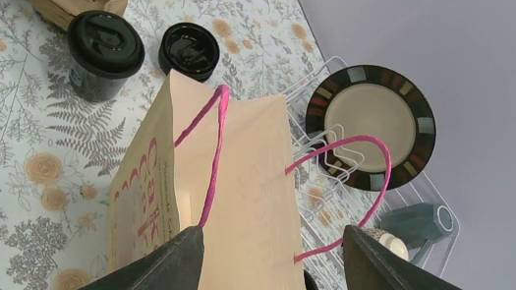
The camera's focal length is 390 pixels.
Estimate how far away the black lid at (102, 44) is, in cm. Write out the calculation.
Real span ~ 8.3 cm
Edge pixels: (69, 44), (143, 44)
Span in pixels = 143 - 69 = 74 px
Depth = focal length * real span / span in pixels = 390 * 8.3 / 74 = 43.7 cm
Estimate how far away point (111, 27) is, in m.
0.46
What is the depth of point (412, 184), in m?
0.76
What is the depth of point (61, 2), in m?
0.47
